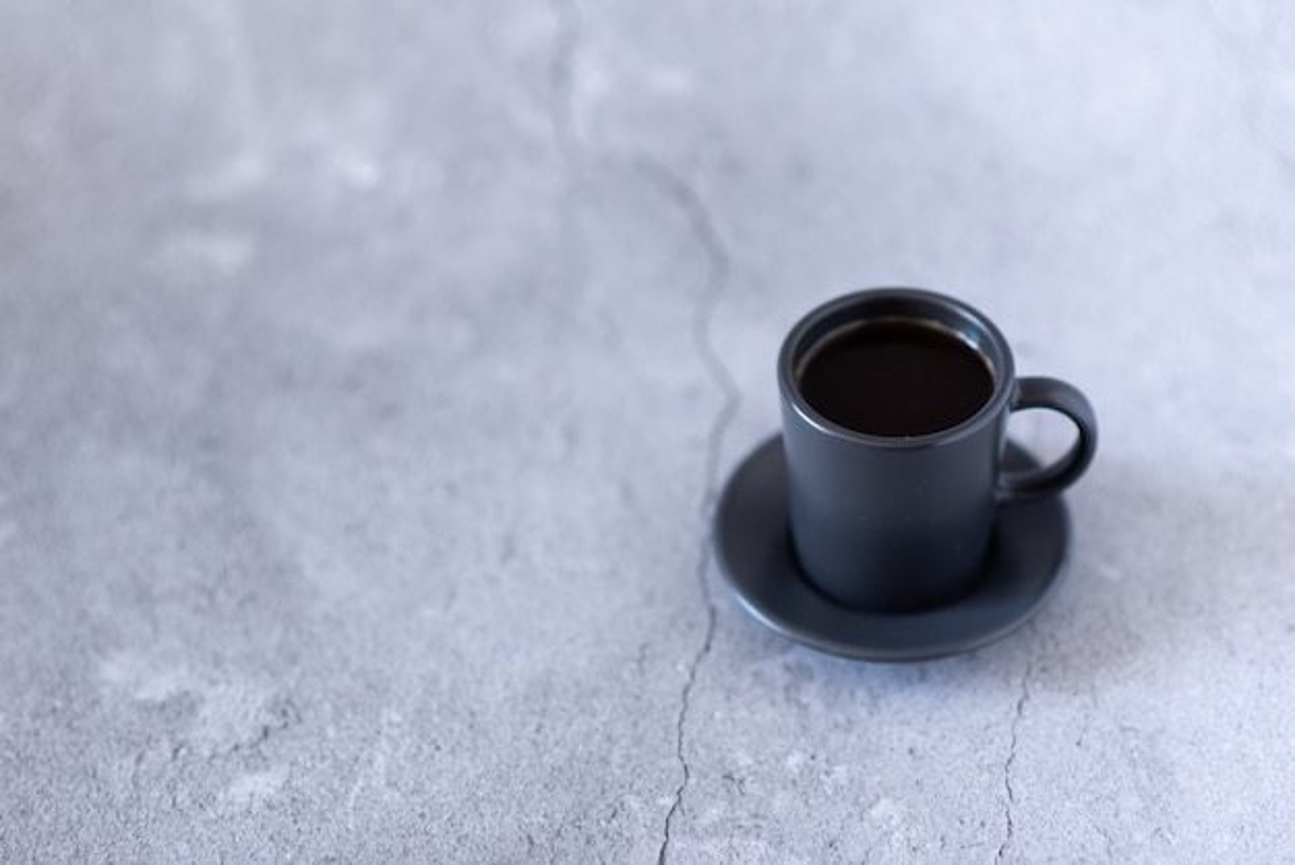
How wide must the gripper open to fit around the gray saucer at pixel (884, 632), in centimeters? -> 10.9
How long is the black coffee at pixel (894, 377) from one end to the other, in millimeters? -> 61
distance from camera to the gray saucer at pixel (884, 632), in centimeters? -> 76.8
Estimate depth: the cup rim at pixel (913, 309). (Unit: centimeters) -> 76.6
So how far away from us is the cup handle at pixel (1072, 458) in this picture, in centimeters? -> 77.3
